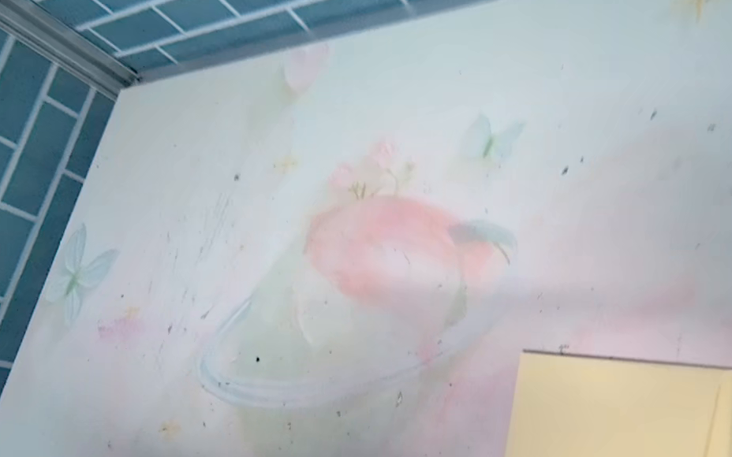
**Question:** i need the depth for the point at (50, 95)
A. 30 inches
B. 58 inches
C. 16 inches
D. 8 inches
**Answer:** A

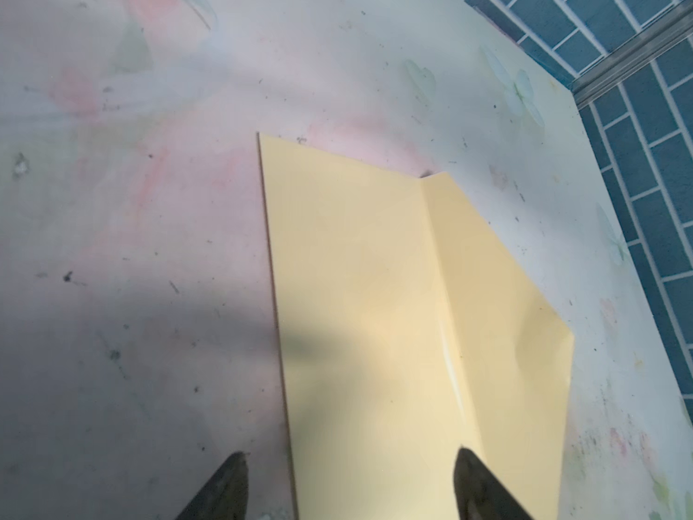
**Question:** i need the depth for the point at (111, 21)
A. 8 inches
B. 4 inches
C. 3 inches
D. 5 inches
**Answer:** D

